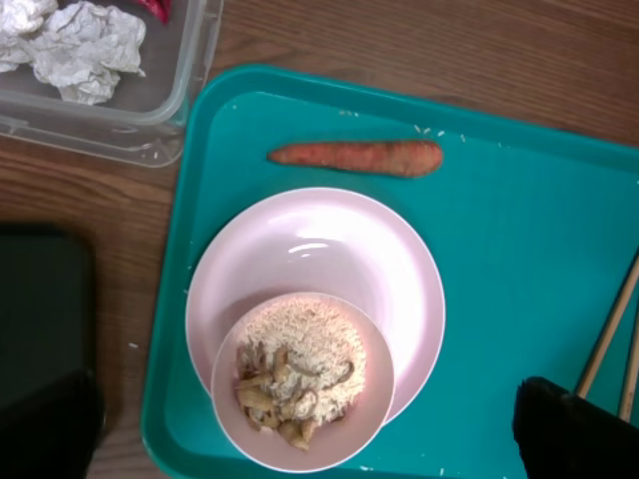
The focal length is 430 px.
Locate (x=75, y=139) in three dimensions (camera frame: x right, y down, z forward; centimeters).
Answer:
(-16.8, -6.9, 29.3)

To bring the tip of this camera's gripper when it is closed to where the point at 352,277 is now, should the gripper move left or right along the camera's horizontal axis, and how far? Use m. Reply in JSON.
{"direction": "right", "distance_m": 0.027}

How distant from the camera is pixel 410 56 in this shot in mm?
334

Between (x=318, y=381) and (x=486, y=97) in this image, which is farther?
(x=486, y=97)

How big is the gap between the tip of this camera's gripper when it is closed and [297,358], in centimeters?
21.3

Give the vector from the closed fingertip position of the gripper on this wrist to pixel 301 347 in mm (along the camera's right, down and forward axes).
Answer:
(-10, 42, 209)

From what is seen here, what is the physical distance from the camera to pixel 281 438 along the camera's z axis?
0.296 m

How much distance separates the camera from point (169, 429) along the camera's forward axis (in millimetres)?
309

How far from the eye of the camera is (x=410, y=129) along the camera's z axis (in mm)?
332

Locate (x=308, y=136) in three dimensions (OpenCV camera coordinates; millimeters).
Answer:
(-9, -76, 319)

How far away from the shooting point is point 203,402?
1.027 ft

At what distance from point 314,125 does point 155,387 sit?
0.720ft

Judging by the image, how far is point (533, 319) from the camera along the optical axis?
1.163 feet

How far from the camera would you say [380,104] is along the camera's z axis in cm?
31.9

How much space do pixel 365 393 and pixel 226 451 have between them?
0.112 m

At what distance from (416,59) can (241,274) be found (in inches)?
8.32

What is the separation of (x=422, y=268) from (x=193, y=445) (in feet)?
0.698

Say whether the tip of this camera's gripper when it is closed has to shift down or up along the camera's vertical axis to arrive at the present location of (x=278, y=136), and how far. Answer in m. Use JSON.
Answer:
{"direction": "up", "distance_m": 0.109}

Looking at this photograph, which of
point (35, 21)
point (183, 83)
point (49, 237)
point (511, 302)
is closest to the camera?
point (183, 83)

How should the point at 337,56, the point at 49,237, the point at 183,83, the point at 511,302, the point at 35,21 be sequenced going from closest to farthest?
1. the point at 183,83
2. the point at 35,21
3. the point at 49,237
4. the point at 337,56
5. the point at 511,302

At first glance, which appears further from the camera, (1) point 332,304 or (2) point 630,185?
(2) point 630,185

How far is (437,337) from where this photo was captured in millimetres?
328

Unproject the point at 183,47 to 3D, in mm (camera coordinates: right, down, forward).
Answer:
(-66, -93, 207)

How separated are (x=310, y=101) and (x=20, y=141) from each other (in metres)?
0.203

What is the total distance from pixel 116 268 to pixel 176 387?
9.6cm

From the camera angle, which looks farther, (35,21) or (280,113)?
(280,113)

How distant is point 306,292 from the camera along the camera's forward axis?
0.320 meters
